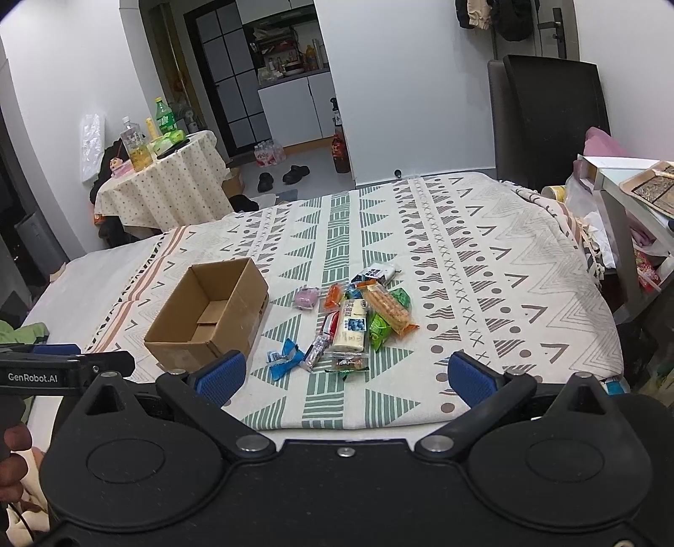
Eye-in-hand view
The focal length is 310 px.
(1) Where in the image do you see the dark chair, and how far from the camera (in metres)?
Solution: column 548, row 122, 0.662 m
(2) Which is further into the scene, the point at column 336, row 187 or the point at column 87, row 271?
Solution: The point at column 336, row 187
